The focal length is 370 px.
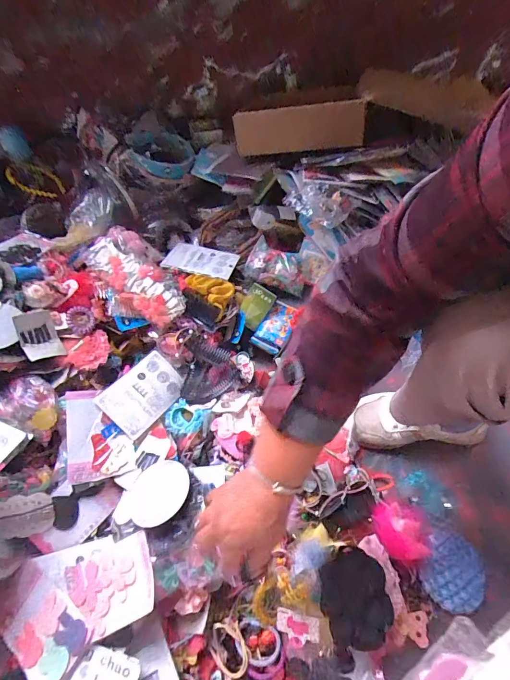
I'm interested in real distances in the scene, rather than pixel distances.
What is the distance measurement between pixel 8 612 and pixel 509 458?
2.581ft

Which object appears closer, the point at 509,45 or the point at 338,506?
the point at 338,506

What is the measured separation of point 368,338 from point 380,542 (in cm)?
34.1

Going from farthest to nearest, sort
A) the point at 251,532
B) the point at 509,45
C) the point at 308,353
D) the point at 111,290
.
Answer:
the point at 509,45 > the point at 111,290 > the point at 251,532 > the point at 308,353

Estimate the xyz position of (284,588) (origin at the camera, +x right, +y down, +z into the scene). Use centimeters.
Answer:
(3.9, 33.0, 49.7)

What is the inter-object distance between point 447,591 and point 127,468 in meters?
0.490

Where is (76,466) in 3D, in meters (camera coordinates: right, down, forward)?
(-0.274, 0.194, 0.573)

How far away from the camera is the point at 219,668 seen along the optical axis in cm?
48.3

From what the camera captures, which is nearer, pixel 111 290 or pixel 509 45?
pixel 111 290

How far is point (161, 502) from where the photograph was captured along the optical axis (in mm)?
516

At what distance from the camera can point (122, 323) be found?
0.713 meters

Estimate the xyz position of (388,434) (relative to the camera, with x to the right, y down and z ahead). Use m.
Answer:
(0.217, 0.153, 0.606)

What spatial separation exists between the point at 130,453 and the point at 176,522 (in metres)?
0.152

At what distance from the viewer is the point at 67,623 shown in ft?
1.604

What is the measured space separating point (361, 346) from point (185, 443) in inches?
15.17

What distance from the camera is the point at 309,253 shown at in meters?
0.841

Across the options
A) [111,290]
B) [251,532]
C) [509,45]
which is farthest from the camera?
[509,45]

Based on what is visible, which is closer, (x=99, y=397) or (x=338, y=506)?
(x=338, y=506)

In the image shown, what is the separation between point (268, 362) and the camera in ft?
2.430

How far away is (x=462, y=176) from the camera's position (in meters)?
0.223

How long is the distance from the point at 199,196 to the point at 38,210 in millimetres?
392

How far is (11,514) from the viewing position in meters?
0.532

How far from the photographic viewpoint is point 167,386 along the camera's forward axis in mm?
679
